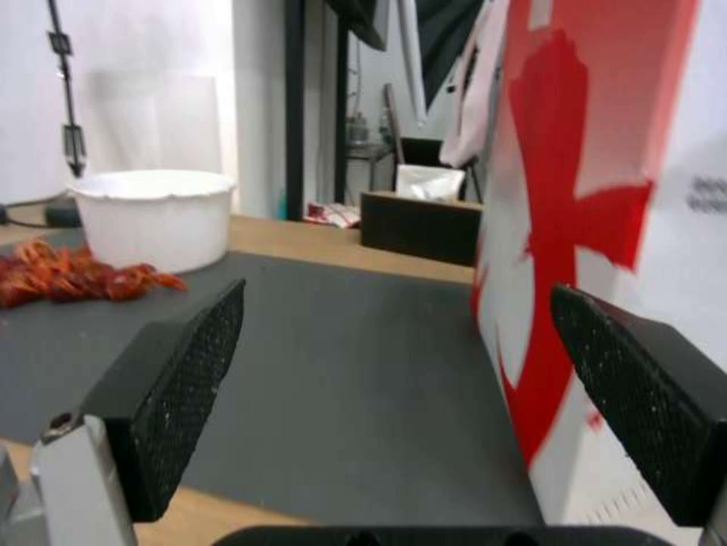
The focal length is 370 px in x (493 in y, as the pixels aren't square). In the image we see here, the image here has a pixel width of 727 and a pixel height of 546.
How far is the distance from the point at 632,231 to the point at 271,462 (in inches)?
9.25

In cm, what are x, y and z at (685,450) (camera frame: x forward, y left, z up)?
(7.1, -6.3, -2.5)

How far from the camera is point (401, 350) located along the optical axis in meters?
0.391

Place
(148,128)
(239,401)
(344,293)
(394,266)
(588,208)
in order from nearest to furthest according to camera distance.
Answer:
(588,208) < (239,401) < (344,293) < (394,266) < (148,128)

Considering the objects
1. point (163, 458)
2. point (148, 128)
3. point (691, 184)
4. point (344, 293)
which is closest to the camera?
point (163, 458)

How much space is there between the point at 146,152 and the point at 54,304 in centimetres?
53.3

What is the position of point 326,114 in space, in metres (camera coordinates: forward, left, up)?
(1.277, 0.134, 0.432)

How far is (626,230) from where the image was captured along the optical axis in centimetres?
16.2

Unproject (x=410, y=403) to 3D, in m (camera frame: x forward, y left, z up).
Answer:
(0.318, -0.039, -0.081)

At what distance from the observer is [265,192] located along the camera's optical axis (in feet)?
3.278

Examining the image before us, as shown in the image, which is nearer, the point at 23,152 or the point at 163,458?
the point at 163,458

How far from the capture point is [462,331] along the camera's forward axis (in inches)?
17.29

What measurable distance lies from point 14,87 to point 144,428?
4.019 feet

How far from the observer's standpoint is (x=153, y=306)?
43.9cm

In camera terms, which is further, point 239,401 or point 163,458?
point 239,401

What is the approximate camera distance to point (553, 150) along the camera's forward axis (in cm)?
21.8

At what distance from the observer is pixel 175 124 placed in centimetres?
78.9

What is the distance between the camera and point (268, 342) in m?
0.385

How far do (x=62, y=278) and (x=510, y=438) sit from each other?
0.499 metres

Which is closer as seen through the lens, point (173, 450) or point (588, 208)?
point (173, 450)

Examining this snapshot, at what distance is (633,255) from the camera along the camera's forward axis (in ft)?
0.530

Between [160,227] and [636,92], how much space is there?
0.511 m

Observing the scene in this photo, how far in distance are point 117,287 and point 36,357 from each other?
0.357 feet
